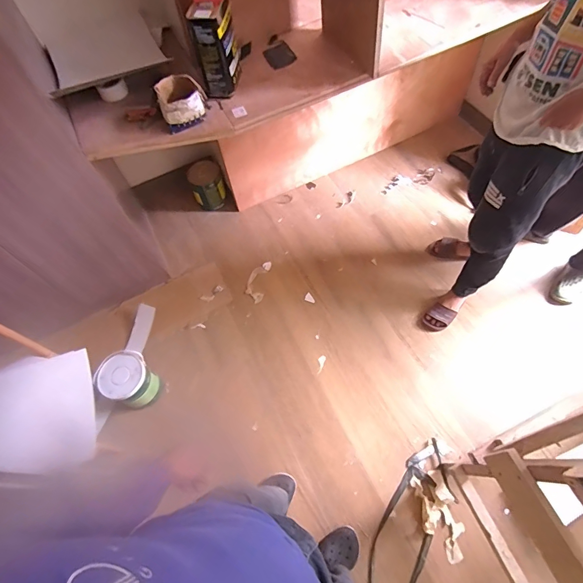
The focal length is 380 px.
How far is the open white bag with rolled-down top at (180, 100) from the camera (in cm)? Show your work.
Opposite edges: (170, 75), (193, 126)
Physical size ≈ 17.3 cm
Size in the image = √((193 − 170)² + (126 − 75)²) = 56 px
Distance from the camera = focal length × physical size / size in the image = 380 × 17.3 / 56 = 117.4 cm
